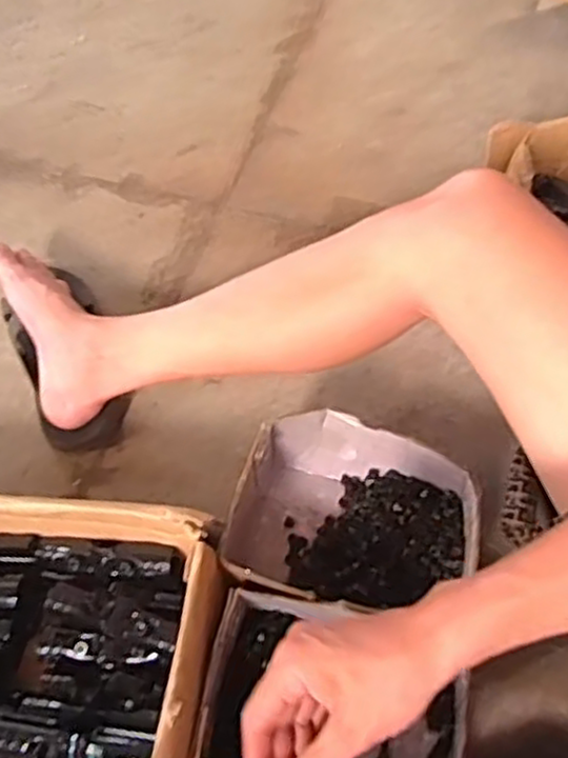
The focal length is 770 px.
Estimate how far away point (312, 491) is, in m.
0.65
